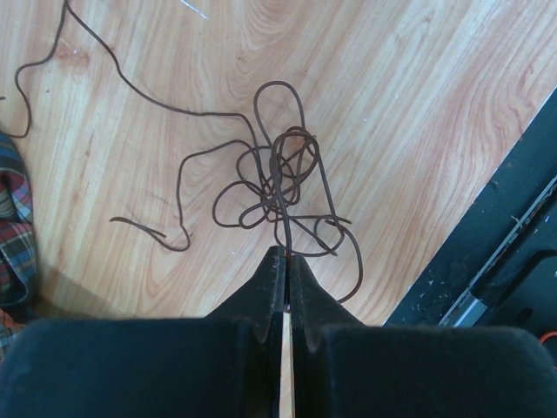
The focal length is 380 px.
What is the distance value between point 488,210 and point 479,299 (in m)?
0.059

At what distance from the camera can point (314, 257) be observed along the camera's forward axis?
263 mm

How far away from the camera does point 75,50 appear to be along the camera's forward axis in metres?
0.262

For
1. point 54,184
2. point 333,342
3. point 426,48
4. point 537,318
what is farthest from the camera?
point 54,184

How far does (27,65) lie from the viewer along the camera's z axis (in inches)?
10.14

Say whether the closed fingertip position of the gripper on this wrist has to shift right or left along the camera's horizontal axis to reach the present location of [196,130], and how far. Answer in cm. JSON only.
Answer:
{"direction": "left", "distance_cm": 5.9}

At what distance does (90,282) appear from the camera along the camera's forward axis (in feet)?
1.034

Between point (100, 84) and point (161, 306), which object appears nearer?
point (100, 84)

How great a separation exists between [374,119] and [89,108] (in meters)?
0.200

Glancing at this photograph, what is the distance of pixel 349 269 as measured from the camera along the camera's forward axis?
259mm

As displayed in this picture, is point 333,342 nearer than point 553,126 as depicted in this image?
Yes

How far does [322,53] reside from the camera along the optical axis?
226mm

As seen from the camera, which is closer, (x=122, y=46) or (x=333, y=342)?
(x=333, y=342)

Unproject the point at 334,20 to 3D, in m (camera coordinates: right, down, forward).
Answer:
(0.033, -0.110, 0.219)

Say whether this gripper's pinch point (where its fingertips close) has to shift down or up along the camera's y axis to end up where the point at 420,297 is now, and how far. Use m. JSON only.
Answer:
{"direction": "down", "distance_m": 0.045}

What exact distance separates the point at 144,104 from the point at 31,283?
0.173 metres

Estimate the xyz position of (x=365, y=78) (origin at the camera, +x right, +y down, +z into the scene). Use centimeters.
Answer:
(5.2, -7.8, 22.4)

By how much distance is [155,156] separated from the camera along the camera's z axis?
27.0 cm

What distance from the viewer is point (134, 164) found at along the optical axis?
10.85 inches

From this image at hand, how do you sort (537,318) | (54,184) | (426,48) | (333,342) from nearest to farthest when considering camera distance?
(333,342) → (426,48) → (537,318) → (54,184)

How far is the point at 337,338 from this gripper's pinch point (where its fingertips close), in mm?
116

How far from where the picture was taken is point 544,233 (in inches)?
8.79

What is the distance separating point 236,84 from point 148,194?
10.4cm

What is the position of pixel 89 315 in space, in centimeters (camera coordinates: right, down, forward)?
(-16.3, 9.2, 32.5)

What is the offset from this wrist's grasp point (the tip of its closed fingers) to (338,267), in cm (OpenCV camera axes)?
(3.8, 2.1, 11.2)

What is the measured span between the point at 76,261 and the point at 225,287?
13.1cm

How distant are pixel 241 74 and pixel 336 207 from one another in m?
0.105
